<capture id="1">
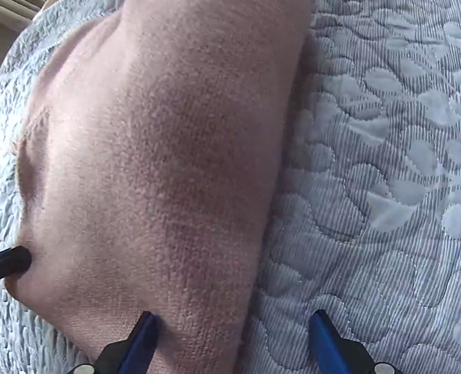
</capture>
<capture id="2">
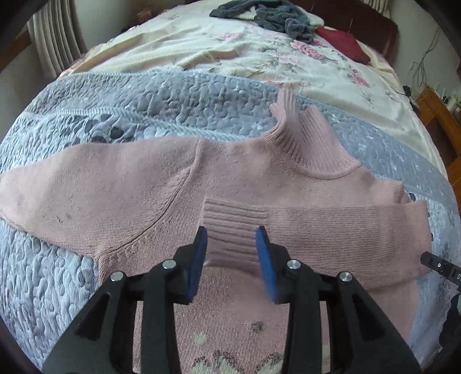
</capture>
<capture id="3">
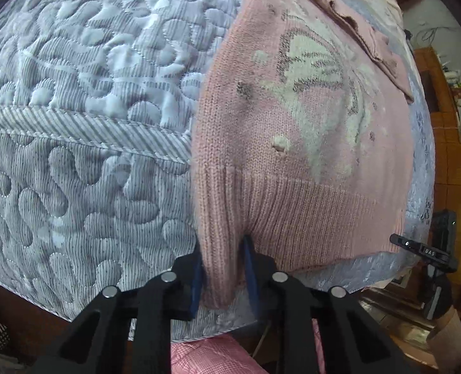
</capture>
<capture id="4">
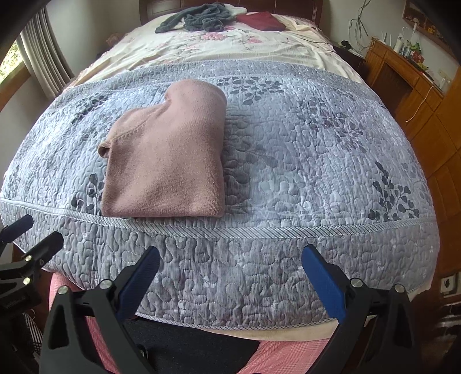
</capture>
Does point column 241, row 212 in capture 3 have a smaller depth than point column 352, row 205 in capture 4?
Yep.
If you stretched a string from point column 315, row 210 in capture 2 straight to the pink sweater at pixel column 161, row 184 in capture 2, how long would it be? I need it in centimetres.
18.7
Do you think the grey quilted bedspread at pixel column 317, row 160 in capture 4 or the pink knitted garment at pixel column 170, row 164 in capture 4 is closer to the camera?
pink knitted garment
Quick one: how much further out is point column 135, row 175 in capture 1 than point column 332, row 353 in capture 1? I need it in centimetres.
2.8
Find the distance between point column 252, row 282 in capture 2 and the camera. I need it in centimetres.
15.3
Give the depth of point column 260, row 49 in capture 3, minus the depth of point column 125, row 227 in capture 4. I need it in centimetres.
-16.2
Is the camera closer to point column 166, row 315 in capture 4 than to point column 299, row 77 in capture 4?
Yep.
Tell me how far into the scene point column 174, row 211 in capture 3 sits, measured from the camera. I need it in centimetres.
10.2
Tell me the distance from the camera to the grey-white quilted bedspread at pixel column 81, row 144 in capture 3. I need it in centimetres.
7.5
